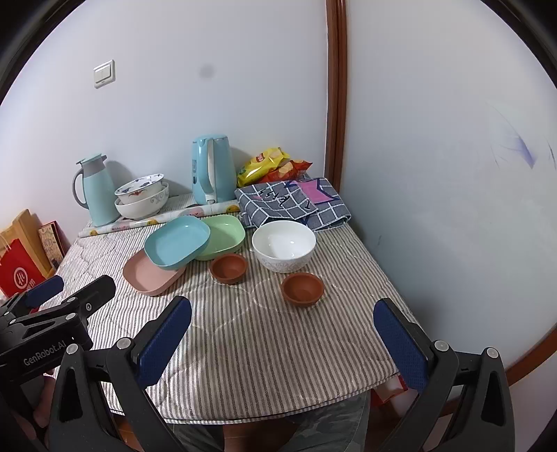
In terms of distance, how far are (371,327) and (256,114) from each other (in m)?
0.693

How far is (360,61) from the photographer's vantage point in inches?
18.20

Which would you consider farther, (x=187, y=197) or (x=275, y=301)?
(x=187, y=197)

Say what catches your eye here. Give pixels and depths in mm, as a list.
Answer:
- blue kettle [212, 170]: 555 mm
- pink plate [150, 276]: 394 mm
- white bowl [284, 249]: 449 mm
- green plate [224, 231]: 526 mm
- folded checked cloth [292, 201]: 563 mm
- blue plate [177, 241]: 437 mm

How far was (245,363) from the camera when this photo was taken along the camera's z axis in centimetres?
27.3

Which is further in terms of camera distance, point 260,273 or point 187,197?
point 187,197

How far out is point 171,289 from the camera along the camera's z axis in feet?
1.232

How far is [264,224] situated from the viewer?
448mm

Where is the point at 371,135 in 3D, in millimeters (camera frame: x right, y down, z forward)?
(261, -301, 545)

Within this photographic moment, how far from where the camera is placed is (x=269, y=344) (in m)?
0.299

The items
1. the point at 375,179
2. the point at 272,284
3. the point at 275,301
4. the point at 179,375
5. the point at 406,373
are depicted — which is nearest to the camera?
the point at 406,373

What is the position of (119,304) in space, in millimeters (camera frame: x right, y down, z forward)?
(-336, 138, 330)

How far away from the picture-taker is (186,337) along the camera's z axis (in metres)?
0.296

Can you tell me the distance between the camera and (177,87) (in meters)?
0.508

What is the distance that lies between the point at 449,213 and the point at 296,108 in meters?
0.590

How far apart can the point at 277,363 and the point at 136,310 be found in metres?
0.280

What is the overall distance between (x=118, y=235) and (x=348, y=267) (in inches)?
25.52

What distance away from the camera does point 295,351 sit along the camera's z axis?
0.290 metres
